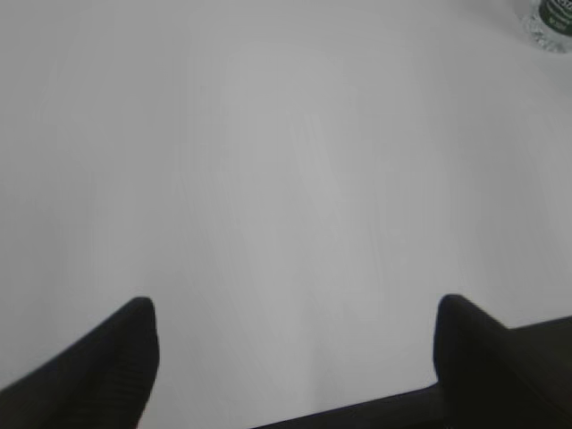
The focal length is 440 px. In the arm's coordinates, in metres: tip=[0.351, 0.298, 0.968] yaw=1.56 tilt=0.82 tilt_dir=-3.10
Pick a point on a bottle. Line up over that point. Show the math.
Bottle: pixel (547, 24)
Spot straight below the gripper: (306, 379)
Error right in the image ≈ 0.221 m
Error up in the image ≈ 0.301 m
Image right, in the arm's axes = (cos(yaw), sin(yaw)) = (cos(1.56), sin(1.56)) = (0.011, 1.000)
Image up, in the arm's axes = (-sin(yaw), cos(yaw)) = (-1.000, 0.011)
Move = error right · image right + error up · image up = 0.221 · (0.011, 1.000) + 0.301 · (-1.000, 0.011) = (-0.299, 0.224) m
Goal = tip + move = (0.351, 0.298) + (-0.299, 0.224) = (0.052, 0.522) m
Distance to move = √((-0.299)² + 0.224²) = 0.374 m
Lined up already (within 0.02 m)? 0.374 ≥ 0.02, so no
